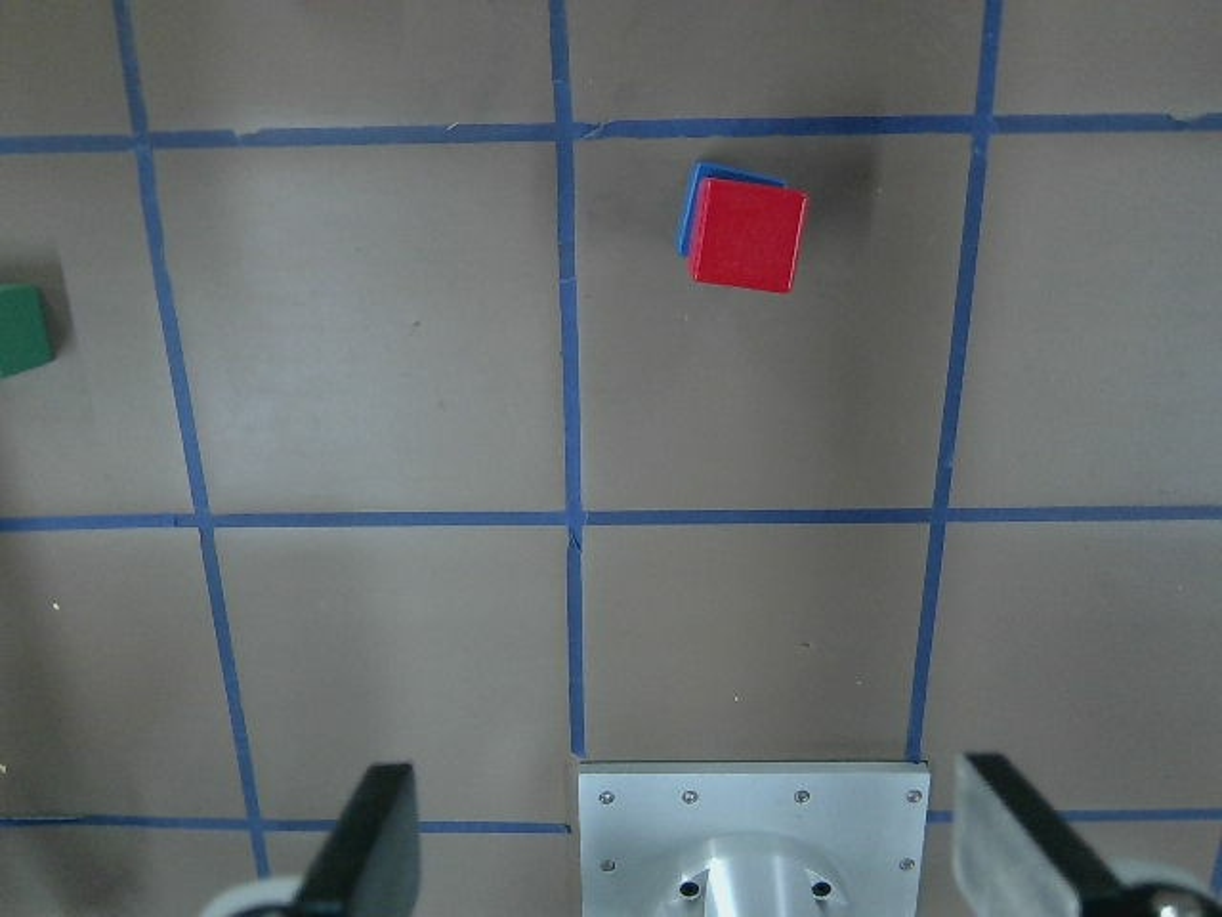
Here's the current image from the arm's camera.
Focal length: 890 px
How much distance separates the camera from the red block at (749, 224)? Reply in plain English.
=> The red block at (749, 224) has a depth from the camera of 0.428 metres.
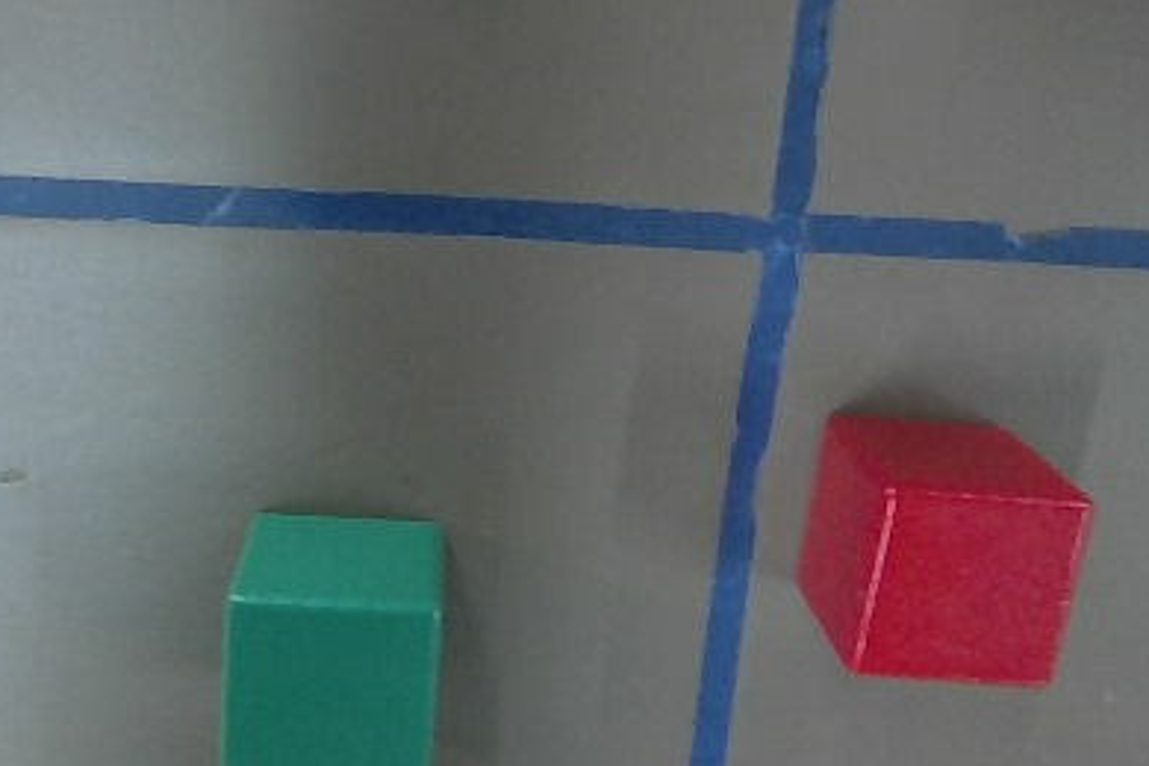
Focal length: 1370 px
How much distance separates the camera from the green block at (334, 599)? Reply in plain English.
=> The green block at (334, 599) has a depth from the camera of 0.310 metres.
